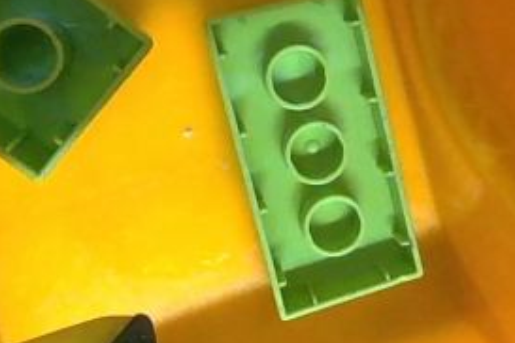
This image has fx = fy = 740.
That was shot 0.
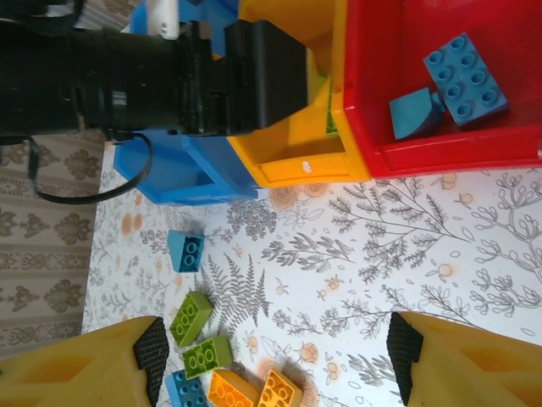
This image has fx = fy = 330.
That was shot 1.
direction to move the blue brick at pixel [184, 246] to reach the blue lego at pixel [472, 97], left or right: right
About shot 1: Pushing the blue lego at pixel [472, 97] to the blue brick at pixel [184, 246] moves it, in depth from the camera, farther
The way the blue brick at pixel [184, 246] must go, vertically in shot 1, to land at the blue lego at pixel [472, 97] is up.
